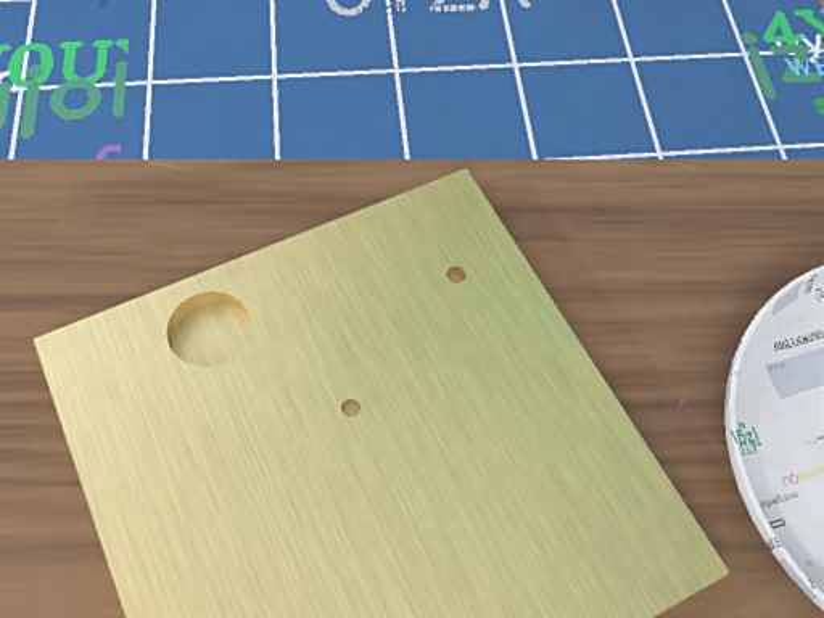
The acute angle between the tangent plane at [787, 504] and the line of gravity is 89 degrees.
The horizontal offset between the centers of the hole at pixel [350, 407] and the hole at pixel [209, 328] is 59 millimetres.
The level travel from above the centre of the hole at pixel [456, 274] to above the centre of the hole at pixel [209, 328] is 92 millimetres.
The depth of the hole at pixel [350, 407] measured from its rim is 5 millimetres.
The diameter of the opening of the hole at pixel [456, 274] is 7 millimetres.
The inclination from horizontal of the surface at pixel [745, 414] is 29 degrees.
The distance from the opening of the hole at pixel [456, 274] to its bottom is 6 millimetres.
